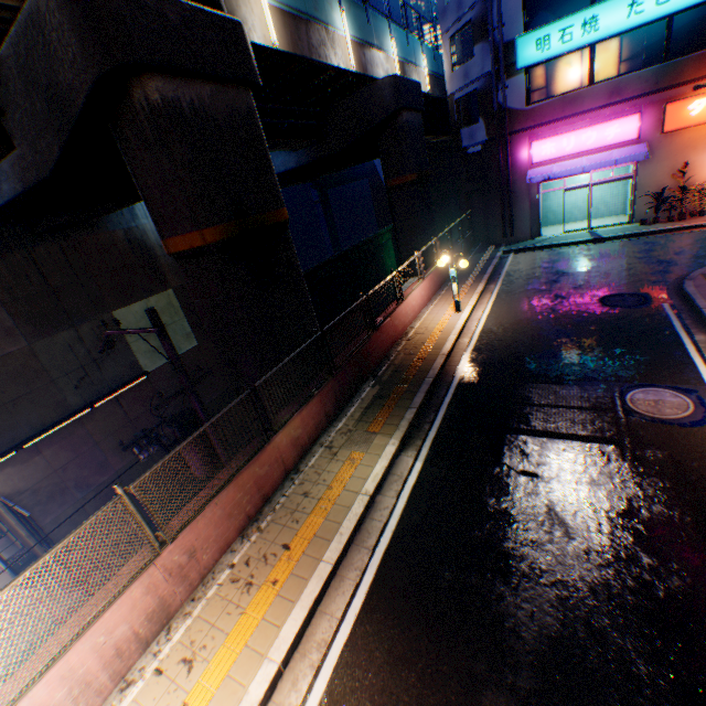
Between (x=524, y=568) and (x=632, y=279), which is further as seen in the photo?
(x=632, y=279)

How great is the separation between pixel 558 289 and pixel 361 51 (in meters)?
12.8

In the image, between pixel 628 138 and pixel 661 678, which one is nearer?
pixel 661 678

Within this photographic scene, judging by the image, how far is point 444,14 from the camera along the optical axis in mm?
19562

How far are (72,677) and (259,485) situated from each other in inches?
130

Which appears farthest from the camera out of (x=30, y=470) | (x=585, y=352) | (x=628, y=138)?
(x=628, y=138)

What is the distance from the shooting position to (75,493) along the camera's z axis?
44.9 feet

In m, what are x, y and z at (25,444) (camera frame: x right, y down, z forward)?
(-10.21, 2.84, 11.02)

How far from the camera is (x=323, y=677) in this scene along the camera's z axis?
14.5 ft

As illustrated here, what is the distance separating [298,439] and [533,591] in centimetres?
493

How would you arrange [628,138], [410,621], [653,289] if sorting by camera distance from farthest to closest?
[628,138] → [653,289] → [410,621]

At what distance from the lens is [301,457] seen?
791 cm

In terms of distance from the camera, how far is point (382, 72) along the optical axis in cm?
1658

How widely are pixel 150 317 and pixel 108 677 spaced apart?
5648 millimetres

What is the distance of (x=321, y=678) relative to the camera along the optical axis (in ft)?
14.4

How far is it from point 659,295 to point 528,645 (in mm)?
11774

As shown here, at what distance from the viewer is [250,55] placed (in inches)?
339

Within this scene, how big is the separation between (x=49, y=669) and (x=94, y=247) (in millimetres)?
14609

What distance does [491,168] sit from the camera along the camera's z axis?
65.8 feet

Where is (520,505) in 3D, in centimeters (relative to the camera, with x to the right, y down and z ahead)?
(278, 254, 587)

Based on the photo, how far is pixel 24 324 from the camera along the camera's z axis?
1238 cm

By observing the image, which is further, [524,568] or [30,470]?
[30,470]

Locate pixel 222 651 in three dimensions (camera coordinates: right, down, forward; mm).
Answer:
(-1765, 4028, 4766)
